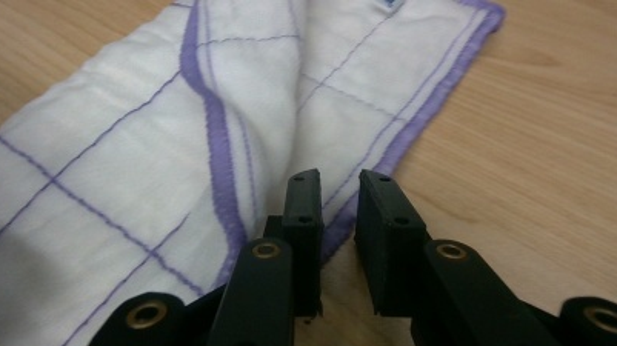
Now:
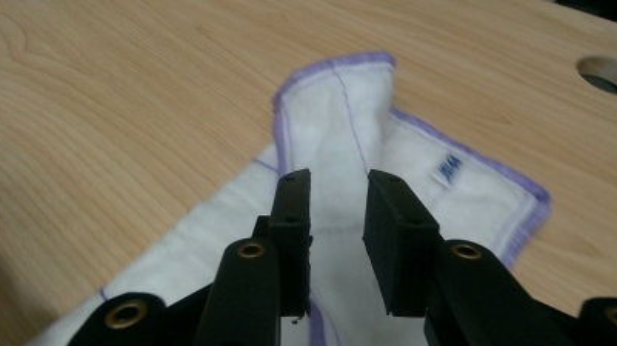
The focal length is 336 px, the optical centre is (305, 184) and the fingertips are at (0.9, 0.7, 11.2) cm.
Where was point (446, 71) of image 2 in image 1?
out of view
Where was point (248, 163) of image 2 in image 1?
[164, 8]
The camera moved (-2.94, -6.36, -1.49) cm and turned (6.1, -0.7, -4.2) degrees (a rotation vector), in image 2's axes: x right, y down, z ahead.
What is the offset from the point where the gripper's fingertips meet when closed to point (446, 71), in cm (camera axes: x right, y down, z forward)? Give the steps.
In image 1: out of view, so can't triangulate
Estimated depth ≈ 24.9 cm
Right of the camera ≈ 10.6 cm
Down from the camera ≈ -8.4 cm
Offset = (right, down, depth) − fingertips = (10.6, -8.4, 24.9) − (0.9, 0.7, 11.2) = (9.7, -9.1, 13.7) cm
Would closing now pinch that exact spot? no
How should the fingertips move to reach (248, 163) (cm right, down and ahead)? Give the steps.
In image 1: (164, 8)
Lens distortion: small
Corrected for the turn = (164, 8) rotated by (-6.1, 0.7, 4.2) degrees = (187, 43)
Shift in y = 43 − 163 = -120 px
Pixels from centre = 43 − 184 = -141 px
Depth = (focal length × move down − pixels from centre × move ahead) / shift = (336 × (-6.36) − (-141) × (-1.49)) / (-120) = (-2136.96 − 210.09) / (-120) = -2347.05 / (-120) = 19.6 cm
Right of the camera = (x − centre x) × depth / focal length = (248 − 305) × 19.6 / 336 = -3.3 cm
Down from the camera = (y − centre y) × depth / focal length = (163 − 184) × 19.6 / 336 = -1.2 cm
Offset = (right, down, depth) − fingertips = (-3.3, -1.2, 19.6) − (0.9, 0.7, 11.2) = (-4.2, -1.9, 8.4) cm
Would closing now pinch that exact spot? no
